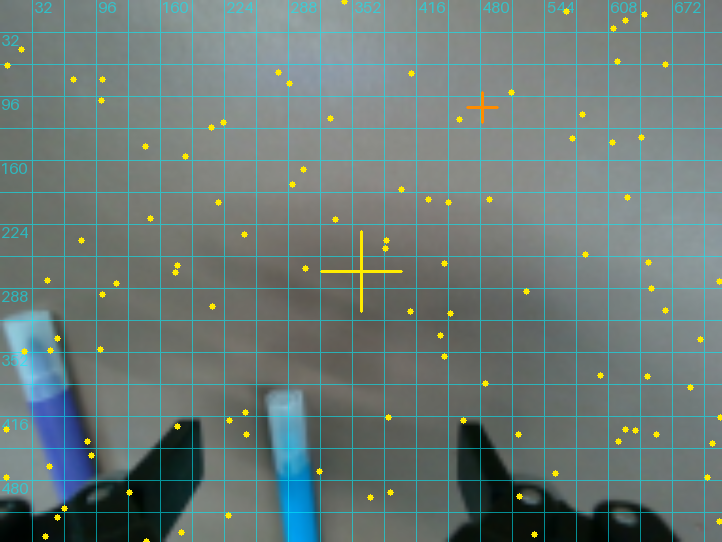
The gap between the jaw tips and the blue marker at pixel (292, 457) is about 41 millimeters.
